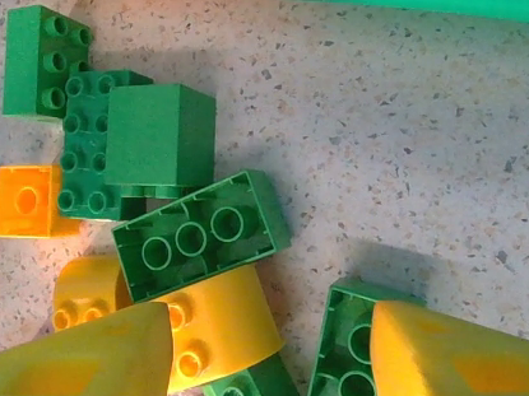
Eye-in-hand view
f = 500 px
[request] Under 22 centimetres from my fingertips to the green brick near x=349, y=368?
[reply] Yes.
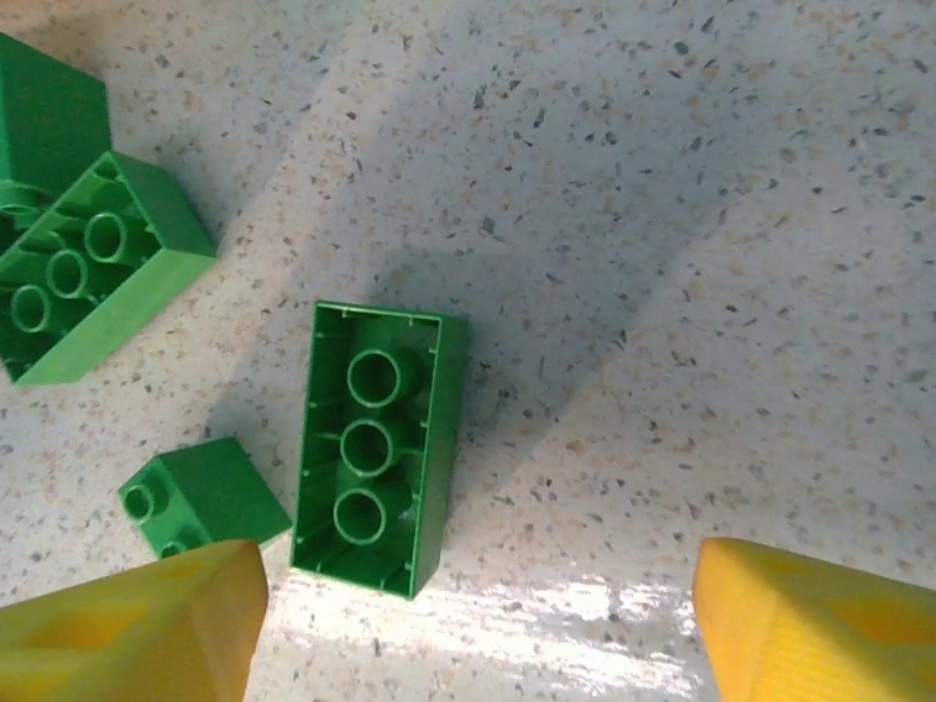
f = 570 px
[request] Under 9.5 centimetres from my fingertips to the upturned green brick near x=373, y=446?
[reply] Yes.
